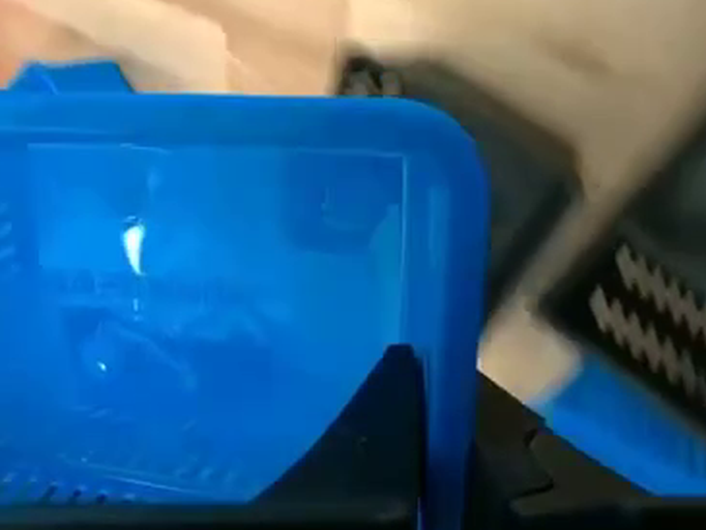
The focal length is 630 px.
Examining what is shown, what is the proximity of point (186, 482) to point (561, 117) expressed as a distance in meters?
0.21

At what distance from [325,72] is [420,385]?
273mm

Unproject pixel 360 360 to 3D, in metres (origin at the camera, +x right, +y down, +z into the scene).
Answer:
(0.002, 0.026, 0.168)

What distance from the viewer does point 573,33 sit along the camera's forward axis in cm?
25.3

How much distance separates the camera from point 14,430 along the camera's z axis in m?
0.20

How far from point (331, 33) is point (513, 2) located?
9.7cm

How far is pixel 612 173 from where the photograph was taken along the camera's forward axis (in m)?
0.27

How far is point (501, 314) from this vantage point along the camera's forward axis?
0.35 metres

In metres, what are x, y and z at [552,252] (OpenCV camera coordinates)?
(0.099, -0.006, 0.311)

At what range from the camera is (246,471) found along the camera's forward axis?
0.19m

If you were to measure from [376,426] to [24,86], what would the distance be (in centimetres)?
39.1

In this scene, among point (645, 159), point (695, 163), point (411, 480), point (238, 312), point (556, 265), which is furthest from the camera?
point (556, 265)

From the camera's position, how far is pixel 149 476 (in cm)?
19.6

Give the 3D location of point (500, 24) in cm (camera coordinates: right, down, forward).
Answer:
(6.3, -10.4, 26.8)

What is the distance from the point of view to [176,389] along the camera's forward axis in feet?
0.61

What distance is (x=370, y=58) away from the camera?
0.31m

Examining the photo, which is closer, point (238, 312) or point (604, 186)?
point (238, 312)

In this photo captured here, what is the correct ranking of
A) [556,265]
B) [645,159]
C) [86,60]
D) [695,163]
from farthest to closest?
[86,60]
[556,265]
[645,159]
[695,163]

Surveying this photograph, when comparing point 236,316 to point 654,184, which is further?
point 654,184

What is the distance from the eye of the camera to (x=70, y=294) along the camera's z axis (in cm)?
18.5

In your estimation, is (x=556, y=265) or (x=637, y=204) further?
(x=556, y=265)

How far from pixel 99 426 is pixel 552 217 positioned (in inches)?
8.52

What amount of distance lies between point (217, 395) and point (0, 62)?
1.484ft
